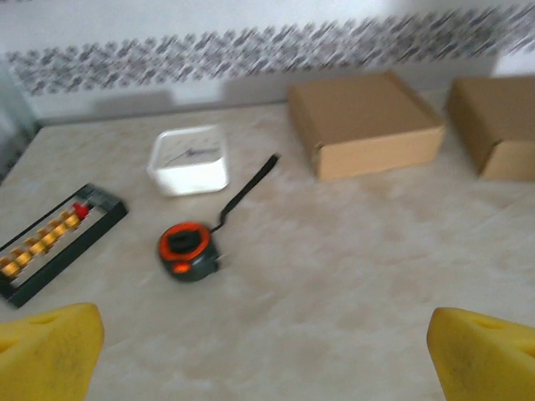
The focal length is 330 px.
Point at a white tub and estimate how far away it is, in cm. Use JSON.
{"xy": [188, 159], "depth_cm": 39.0}
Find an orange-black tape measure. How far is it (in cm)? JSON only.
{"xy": [187, 250], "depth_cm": 29.7}
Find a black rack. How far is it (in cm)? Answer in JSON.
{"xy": [52, 242], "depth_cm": 33.5}
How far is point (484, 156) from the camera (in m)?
0.37
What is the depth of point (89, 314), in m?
0.09
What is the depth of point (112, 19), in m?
0.47
